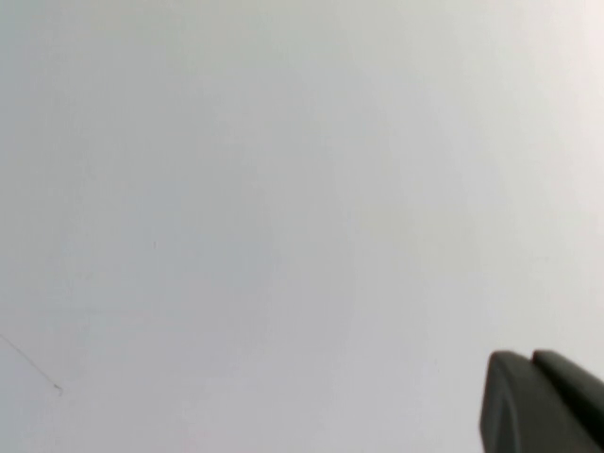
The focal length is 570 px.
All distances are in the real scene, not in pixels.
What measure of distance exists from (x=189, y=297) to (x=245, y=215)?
121mm

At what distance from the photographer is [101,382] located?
2.299 ft

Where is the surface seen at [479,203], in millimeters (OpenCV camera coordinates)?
(207, -41, 662)

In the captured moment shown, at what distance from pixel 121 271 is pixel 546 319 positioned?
50.2cm

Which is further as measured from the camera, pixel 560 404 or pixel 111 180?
pixel 111 180

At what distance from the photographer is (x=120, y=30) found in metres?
0.679

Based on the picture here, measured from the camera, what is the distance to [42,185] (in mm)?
695

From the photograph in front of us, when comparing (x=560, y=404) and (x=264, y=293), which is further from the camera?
(x=264, y=293)

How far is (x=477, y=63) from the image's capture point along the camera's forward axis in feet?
2.137

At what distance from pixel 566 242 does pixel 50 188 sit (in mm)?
608

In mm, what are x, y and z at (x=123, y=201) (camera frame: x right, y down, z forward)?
(-213, -45, 690)

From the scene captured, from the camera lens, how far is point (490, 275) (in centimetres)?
66.5

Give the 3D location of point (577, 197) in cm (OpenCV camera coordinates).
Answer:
(31.3, -4.7, 65.4)

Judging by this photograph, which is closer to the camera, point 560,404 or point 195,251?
point 560,404

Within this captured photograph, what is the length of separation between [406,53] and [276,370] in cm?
40.0

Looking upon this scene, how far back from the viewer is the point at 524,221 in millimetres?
659

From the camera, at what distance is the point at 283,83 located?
0.670 metres

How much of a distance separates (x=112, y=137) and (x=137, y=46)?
11.0 centimetres

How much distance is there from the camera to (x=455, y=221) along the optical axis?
0.664 meters

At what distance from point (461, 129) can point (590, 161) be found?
0.147 meters

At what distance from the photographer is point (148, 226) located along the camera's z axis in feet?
2.260
